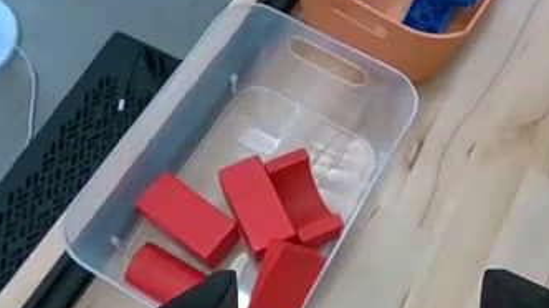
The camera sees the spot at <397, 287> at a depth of 14.1in.
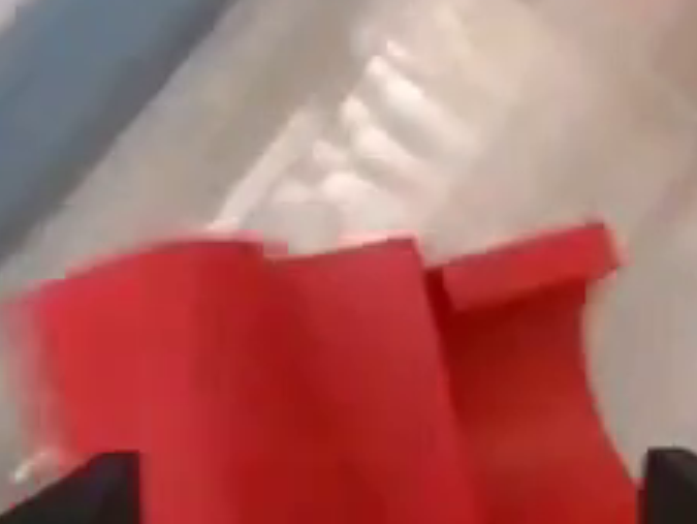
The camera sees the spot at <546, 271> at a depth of 6.2in.
